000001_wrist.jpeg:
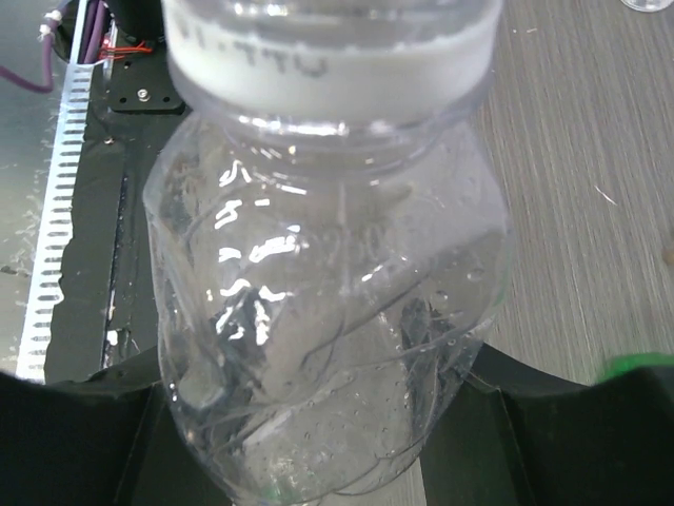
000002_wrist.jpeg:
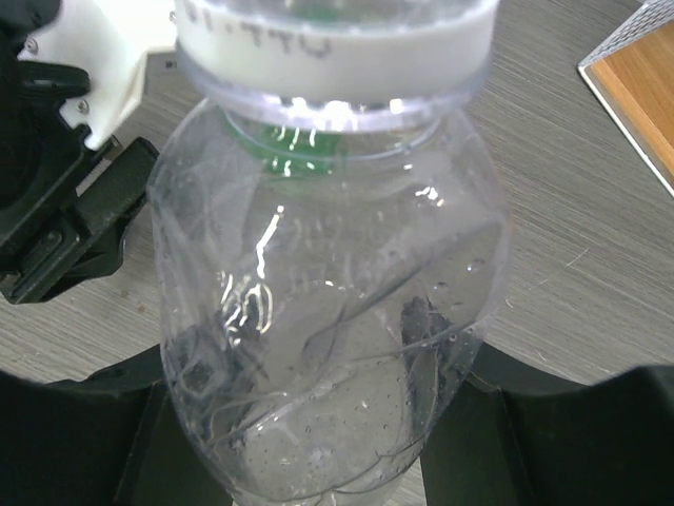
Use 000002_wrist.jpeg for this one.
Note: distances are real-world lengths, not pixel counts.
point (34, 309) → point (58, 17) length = 210 millimeters
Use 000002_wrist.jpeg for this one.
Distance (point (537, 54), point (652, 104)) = 120 millimeters
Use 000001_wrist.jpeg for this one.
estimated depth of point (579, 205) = 367 millimeters
